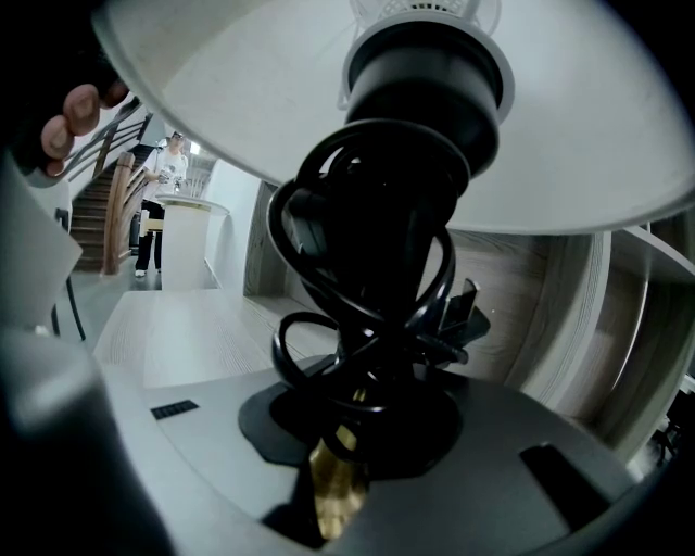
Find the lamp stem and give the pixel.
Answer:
(335, 484)

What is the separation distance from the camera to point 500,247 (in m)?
0.19

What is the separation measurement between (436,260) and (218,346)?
37.5 centimetres

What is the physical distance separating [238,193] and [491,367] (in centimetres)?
152.0

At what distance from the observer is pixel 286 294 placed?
1.619 ft

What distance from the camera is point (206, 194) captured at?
2395mm

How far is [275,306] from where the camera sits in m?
0.40

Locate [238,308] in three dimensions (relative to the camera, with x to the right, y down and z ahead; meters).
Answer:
(-0.259, 0.074, 0.335)

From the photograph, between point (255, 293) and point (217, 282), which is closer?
point (255, 293)

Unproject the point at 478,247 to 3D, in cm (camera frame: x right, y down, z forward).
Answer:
(19.7, -4.6, 21.3)

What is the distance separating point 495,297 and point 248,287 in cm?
54.7

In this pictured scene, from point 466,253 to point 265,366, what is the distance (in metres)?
0.34

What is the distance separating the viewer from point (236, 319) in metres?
0.29

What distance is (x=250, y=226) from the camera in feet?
1.26

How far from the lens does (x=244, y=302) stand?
0.38m

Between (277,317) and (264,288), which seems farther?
(264,288)

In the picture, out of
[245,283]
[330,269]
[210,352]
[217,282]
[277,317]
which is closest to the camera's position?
[330,269]

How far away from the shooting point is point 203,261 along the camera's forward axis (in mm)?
796
